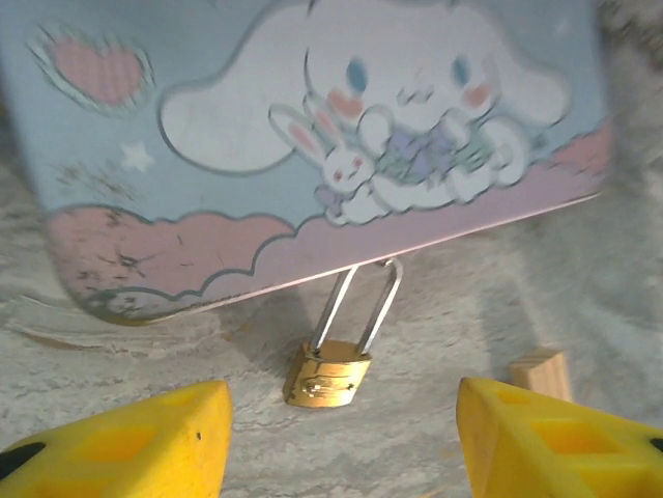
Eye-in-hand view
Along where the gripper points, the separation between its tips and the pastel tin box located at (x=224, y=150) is 1.8 cm.
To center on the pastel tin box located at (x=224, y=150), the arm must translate left.
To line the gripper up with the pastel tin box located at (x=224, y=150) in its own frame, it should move 2.6 cm left and 5.3 cm up.
